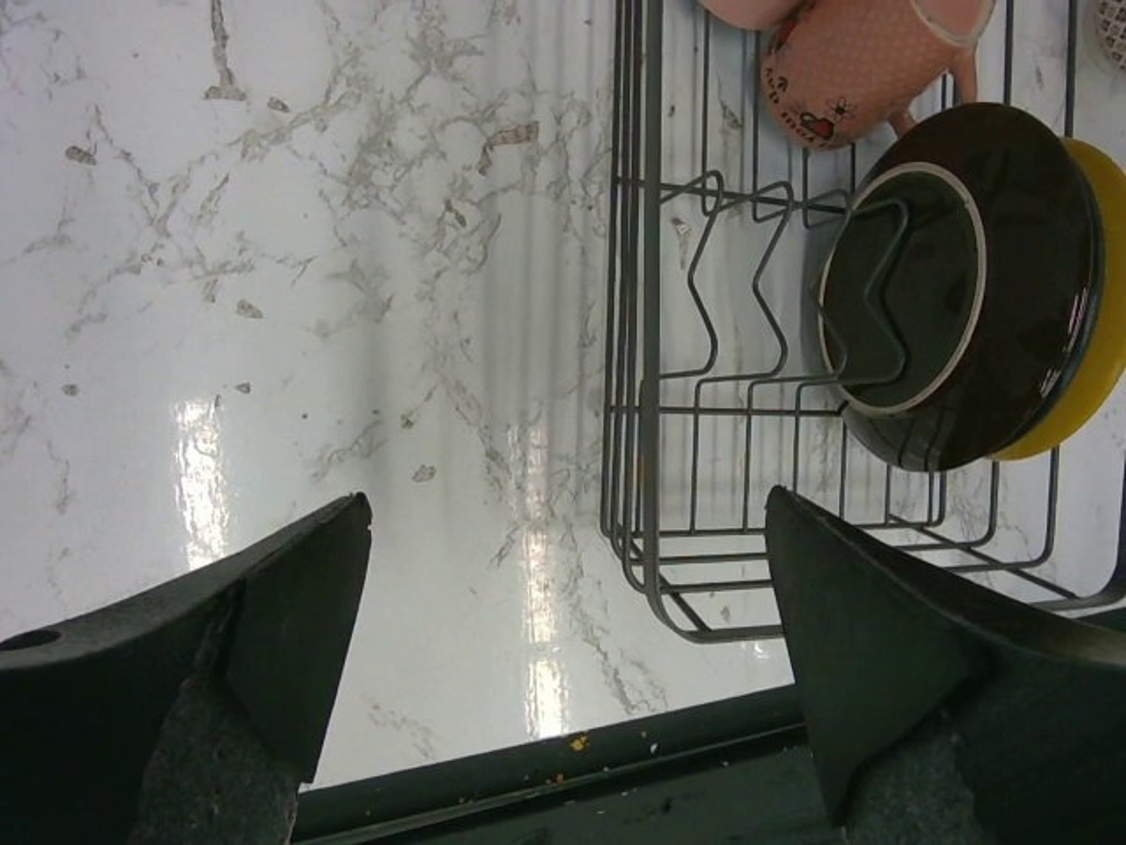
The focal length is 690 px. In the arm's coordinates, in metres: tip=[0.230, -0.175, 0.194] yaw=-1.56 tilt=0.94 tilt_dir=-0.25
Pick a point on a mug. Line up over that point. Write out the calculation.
Mug: at (847, 62)
Spot straight below the gripper: (441, 471)
Error right in the image ~ 0.166 m
Error up in the image ~ 0.180 m
Image right, in the arm's axes = (cos(yaw), sin(yaw)) = (cos(-1.56), sin(-1.56)) = (0.011, -1.000)
Image up, in the arm's axes = (-sin(yaw), cos(yaw)) = (1.000, 0.011)
Move = error right * image right + error up * image up = 0.166 * (0.011, -1.000) + 0.180 * (1.000, 0.011) = (0.182, -0.164) m
New position = tip + move = (0.230, -0.175) + (0.182, -0.164) = (0.412, -0.339) m
Distance to move = sqrt(0.182**2 + (-0.164)**2) = 0.245 m
Lined up before moving (within 0.02 m)? 0.245 >= 0.02, so no
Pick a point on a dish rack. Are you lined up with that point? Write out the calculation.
Dish rack: at (722, 414)
Spot straight below the gripper: (441, 471)
Error right in the image ~ 0.140 m
Error up in the image ~ 0.026 m
Image right, in the arm's axes = (cos(yaw), sin(yaw)) = (cos(-1.56), sin(-1.56)) = (0.011, -1.000)
Image up, in the arm's axes = (-sin(yaw), cos(yaw)) = (1.000, 0.011)
Move = error right * image right + error up * image up = 0.140 * (0.011, -1.000) + 0.026 * (1.000, 0.011) = (0.028, -0.140) m
New position = tip + move = (0.230, -0.175) + (0.028, -0.140) = (0.258, -0.315) m
Distance to move = sqrt(0.028**2 + (-0.140)**2) = 0.143 m
Lined up (within 0.02 m)? 0.143 >= 0.02, so no
